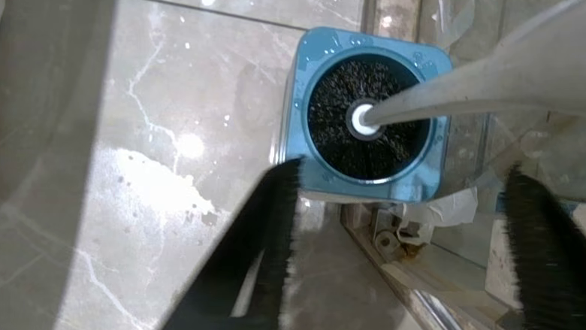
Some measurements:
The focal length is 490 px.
far object the surface at <526, 44> vs the surface at <425, 321>: The surface at <425, 321>
camera-to-surface at <197, 176> distance: 18.3 inches
the surface at <92, 21> observed depth: 18.0 inches
distance camera to the surface at <392, 329>: 19.2 inches
the surface at <61, 64> depth (from camera): 17.9 inches
viewer distance to the surface at <176, 273>: 18.2 inches
